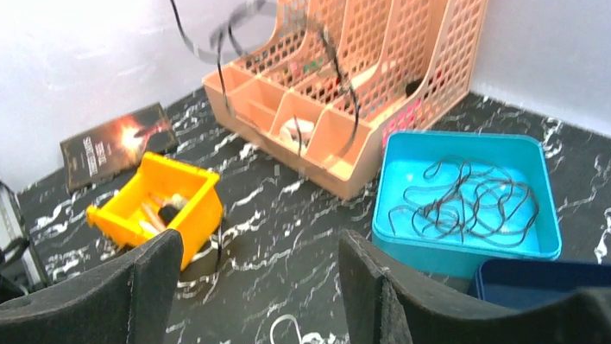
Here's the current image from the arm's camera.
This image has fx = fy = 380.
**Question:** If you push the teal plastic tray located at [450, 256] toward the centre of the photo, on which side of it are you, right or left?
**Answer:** Right

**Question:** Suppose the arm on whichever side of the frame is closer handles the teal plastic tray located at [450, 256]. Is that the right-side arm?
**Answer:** Yes

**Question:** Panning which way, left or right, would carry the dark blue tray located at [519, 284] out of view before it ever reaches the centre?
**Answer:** Left

